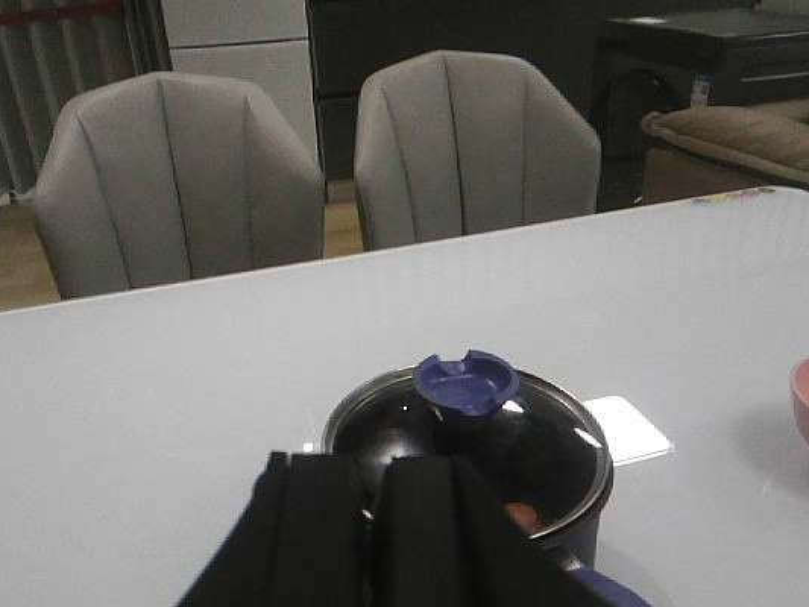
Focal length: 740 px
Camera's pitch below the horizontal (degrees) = 26
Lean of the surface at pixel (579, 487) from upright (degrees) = 76
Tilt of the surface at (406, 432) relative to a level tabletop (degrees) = 22
